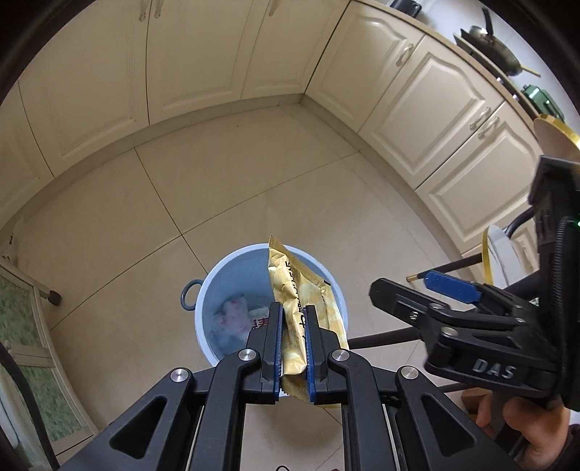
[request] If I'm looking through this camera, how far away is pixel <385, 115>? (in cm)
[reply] 92.7 centimetres.
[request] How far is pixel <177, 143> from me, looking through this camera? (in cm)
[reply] 74.6 centimetres.
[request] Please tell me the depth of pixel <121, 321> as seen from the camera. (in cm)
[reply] 46.5 centimetres.
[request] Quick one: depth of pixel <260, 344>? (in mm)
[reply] 85 millimetres.
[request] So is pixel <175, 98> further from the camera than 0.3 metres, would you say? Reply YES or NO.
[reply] YES.
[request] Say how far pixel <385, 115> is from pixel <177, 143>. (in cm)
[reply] 99.5 centimetres.
